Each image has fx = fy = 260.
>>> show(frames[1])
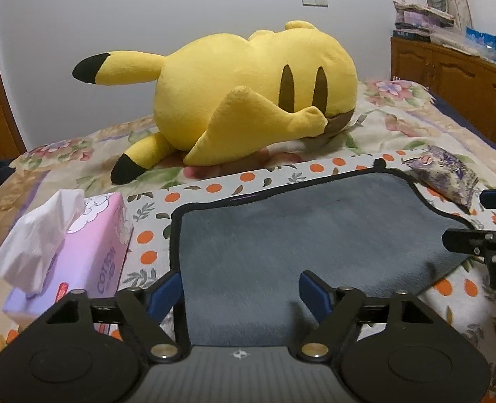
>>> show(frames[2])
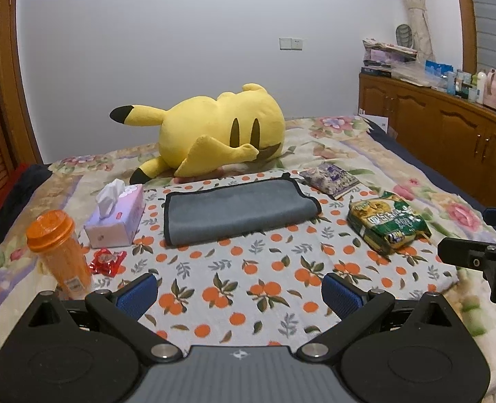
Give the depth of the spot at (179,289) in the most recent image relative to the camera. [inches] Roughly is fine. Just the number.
14
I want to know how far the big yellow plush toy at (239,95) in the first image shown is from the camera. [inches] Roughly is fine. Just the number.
12
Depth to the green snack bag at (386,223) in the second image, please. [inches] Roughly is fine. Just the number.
16
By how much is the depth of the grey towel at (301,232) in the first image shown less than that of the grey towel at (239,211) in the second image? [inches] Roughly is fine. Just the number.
11
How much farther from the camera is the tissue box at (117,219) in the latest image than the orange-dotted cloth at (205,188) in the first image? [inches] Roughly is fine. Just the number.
3
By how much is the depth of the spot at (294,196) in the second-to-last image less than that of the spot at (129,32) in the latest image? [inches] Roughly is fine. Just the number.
39
